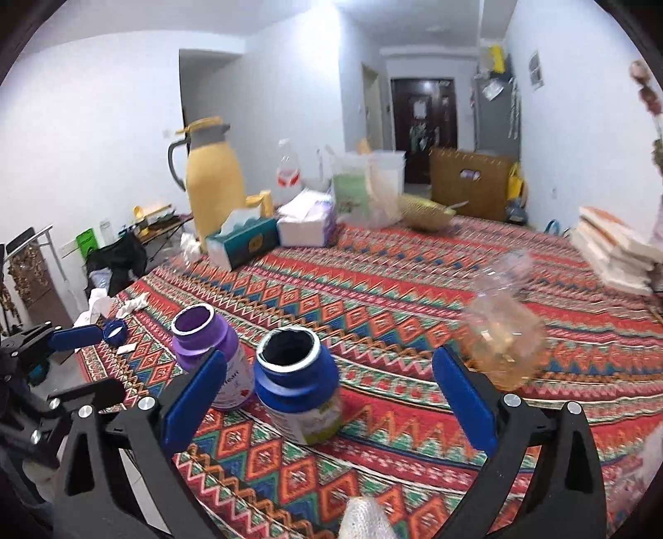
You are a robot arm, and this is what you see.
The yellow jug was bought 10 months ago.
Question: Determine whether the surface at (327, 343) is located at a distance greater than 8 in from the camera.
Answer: Yep

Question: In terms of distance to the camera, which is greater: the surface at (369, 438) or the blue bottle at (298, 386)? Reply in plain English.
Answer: That's the surface at (369, 438).

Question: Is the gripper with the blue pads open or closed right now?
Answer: Open

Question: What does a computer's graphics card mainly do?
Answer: Renders images for the display

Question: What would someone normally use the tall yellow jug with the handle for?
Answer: Holding and pouring drinks

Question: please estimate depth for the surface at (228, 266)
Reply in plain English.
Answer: The depth is 18.1 in.

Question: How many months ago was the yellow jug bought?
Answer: The yellow jug was bought 10 months ago.

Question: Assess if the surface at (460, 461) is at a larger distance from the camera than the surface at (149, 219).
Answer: Nope

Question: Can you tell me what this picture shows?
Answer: A robot gripper with blue pads reaches over a table covered in a colourful patterned cloth, with jars, tissue boxes, a yellow jug and other household items on it in a white-walled room.

